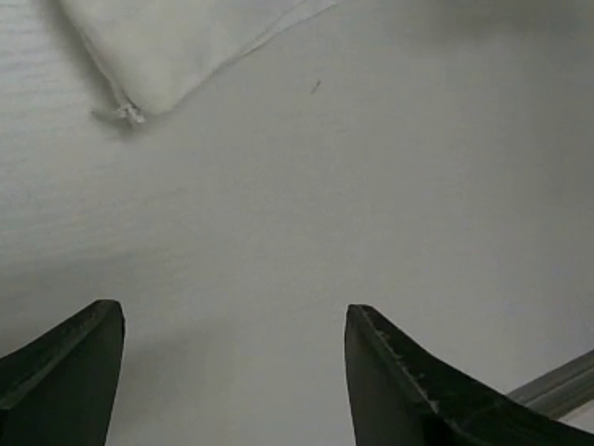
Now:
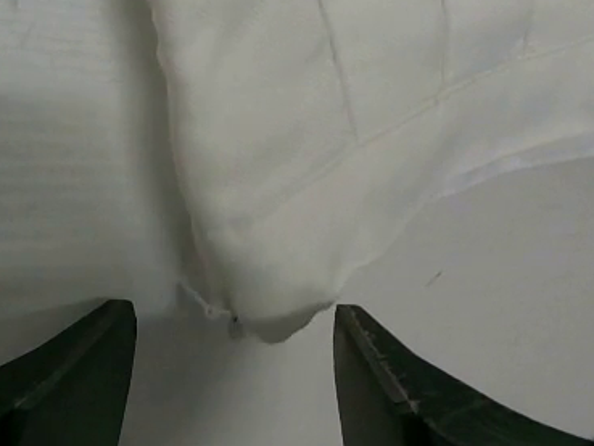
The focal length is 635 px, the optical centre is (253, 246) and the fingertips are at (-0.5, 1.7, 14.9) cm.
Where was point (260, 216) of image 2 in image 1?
[125, 20]
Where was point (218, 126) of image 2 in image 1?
out of view
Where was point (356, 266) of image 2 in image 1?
[221, 59]
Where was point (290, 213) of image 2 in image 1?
[151, 19]
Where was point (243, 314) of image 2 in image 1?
[140, 101]
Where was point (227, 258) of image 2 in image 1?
[110, 55]
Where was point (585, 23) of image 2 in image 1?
out of view
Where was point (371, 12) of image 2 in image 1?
out of view
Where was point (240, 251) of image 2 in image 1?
[117, 47]
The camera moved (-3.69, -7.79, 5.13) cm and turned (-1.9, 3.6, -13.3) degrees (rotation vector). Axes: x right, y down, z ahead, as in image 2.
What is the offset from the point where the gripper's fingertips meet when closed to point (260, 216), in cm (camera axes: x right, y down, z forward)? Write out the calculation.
Match in image 1: (125, 20)
Lens distortion: small
With the camera's turn undone = (125, 20) rotated by (1.9, -3.6, 13.3) degrees = (141, -36)
Parallax in y = -36 − 216 = -252 px
Pixels from centre = -36 − 246 = -282 px
Depth = (focal length × move down − pixels from centre × move ahead) / parallax = (635 × (-7.79) − (-282) × 5.13) / (-252) = (-4946.65 − (-1446.66)) / (-252) = -3499.99 / (-252) = 13.9 cm
Right of the camera = (x − centre x) × depth / focal length = (260 − 253) × 13.9 / 635 = 0.2 cm
Down from the camera = (y − centre y) × depth / focal length = (216 − 246) × 13.9 / 635 = -0.7 cm
Offset = (right, down, depth) − fingertips = (0.2, -0.7, 13.9) − (-0.5, 1.7, 14.9) = (0.7, -2.4, -1.0) cm
Between the fingers? no
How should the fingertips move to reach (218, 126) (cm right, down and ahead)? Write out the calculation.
Match in image 1: out of view, so can't triangulate
Estimated depth ≈ 14.1 cm
Right of the camera = (x − centre x) × depth / focal length = (218 − 253) × 14.1 / 635 = -0.8 cm
Down from the camera = (y − centre y) × depth / focal length = (126 − 246) × 14.1 / 635 = -2.7 cm
Offset = (right, down, depth) − fingertips = (-0.8, -2.7, 14.1) − (-0.5, 1.7, 14.9) = (-0.3, -4.4, -0.8) cm
Between the fingers? no
